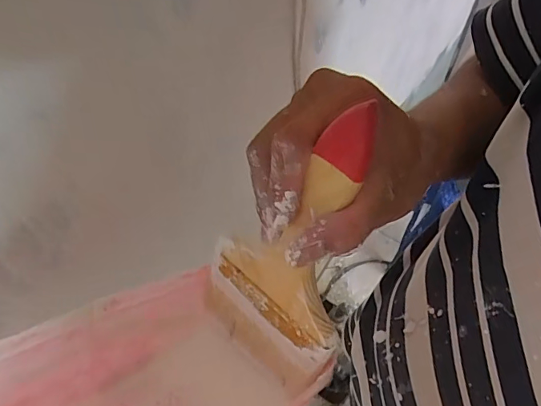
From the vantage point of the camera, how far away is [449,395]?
0.284m

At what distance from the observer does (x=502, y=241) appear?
25.3 centimetres

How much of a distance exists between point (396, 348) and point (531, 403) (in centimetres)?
14.0

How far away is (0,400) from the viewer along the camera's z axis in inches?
9.04

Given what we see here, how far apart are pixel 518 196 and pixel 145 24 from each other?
0.344 metres

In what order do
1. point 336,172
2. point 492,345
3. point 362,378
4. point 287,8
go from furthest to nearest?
point 287,8 → point 362,378 → point 492,345 → point 336,172

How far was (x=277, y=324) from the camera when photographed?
0.268m

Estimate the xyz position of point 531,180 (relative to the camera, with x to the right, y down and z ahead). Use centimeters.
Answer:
(14.1, -1.2, 23.4)

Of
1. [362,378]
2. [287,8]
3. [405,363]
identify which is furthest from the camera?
[287,8]

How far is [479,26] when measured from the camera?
360mm

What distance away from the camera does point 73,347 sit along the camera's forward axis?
25.0 cm

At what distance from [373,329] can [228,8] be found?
321mm

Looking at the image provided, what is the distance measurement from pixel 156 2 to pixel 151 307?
0.836 ft

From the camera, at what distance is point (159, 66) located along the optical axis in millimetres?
482

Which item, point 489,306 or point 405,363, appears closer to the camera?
point 489,306

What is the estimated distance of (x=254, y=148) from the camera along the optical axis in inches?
8.56

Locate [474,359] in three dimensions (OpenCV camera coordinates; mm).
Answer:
(122, 94, 262)

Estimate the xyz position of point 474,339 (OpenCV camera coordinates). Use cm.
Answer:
(12.3, 8.2, 26.5)

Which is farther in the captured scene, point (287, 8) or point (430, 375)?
point (287, 8)

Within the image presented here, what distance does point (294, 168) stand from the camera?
0.199 metres

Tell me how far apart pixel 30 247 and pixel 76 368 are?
0.347ft

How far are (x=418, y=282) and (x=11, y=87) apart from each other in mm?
299

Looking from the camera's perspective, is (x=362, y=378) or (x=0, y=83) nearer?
(x=0, y=83)
